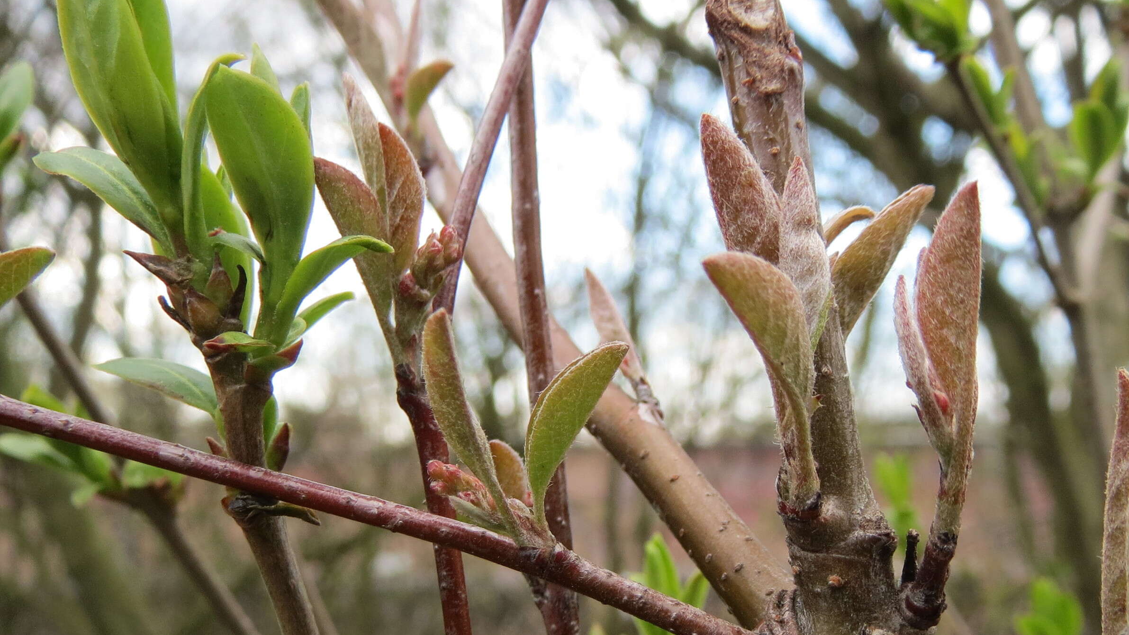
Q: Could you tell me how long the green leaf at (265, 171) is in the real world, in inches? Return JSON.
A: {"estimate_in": 1}
